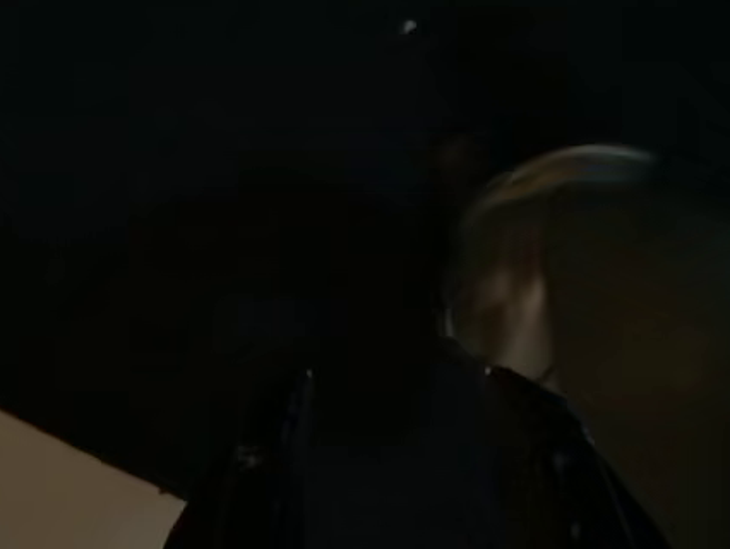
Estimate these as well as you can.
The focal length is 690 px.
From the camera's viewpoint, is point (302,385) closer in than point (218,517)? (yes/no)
no
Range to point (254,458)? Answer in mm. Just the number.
80
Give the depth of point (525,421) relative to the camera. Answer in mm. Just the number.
89
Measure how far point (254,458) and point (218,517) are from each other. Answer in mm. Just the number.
10
